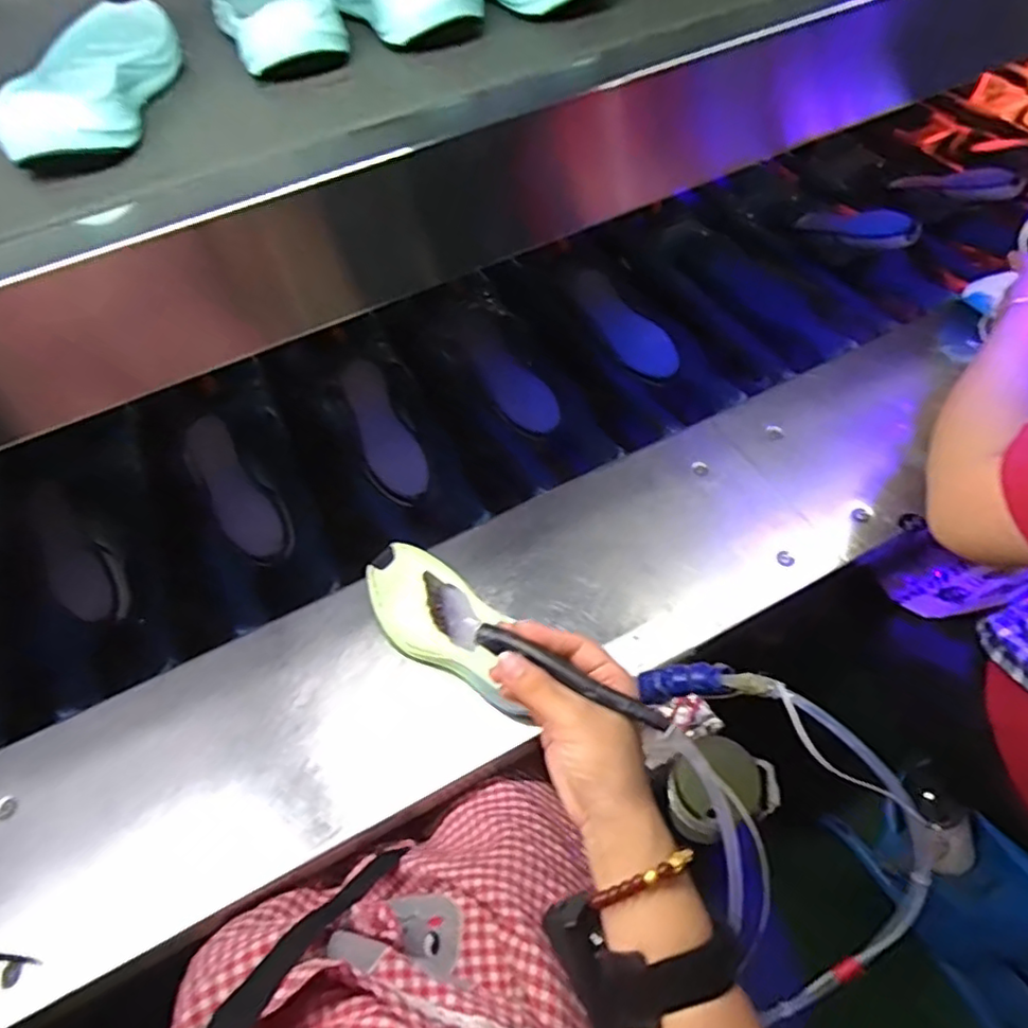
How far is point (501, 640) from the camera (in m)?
0.378
